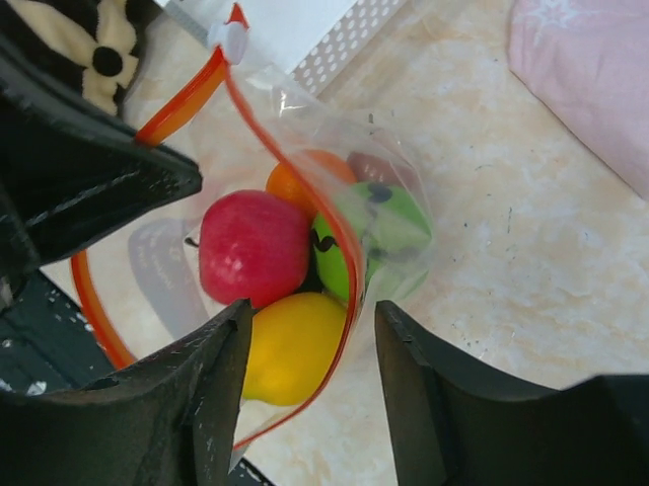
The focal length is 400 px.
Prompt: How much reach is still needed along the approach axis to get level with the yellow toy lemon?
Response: 33 mm

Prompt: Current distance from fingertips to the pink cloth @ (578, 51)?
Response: 334 mm

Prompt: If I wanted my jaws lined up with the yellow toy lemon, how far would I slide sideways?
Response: left by 11 mm

